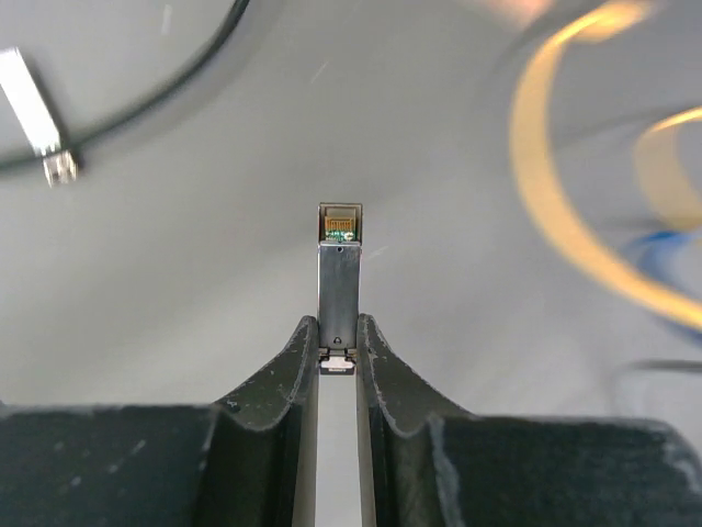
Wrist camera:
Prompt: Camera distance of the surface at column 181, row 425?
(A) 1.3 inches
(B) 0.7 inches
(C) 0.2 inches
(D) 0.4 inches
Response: (A)

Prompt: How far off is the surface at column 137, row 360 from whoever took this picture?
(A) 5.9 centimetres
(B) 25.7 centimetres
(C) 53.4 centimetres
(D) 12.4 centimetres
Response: (B)

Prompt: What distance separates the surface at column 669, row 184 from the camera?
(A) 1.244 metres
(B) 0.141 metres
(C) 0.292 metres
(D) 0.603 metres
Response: (C)

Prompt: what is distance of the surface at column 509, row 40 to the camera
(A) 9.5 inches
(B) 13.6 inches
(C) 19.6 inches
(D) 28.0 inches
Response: (A)

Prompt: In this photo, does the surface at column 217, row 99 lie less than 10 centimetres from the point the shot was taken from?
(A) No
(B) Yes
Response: (A)

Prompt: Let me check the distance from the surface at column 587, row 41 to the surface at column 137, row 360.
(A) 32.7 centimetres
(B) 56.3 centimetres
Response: (A)

